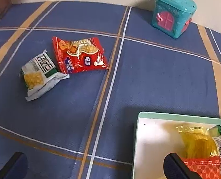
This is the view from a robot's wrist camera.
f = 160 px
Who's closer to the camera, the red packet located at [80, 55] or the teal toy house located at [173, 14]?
the red packet
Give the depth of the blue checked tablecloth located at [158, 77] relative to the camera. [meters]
about 0.259 m
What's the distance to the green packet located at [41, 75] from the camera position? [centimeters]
about 22.0 cm
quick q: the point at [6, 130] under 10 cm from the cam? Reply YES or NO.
NO
